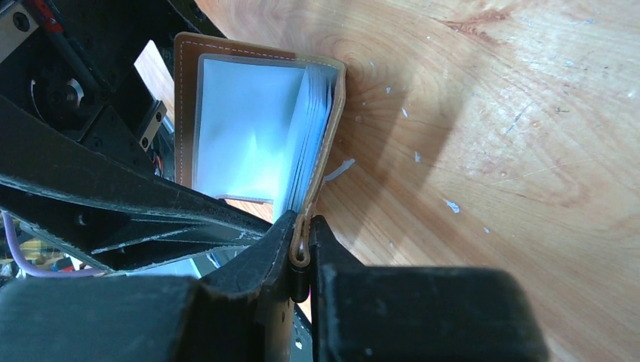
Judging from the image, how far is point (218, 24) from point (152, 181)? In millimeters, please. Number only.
208
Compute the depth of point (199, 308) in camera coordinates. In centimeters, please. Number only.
3.5
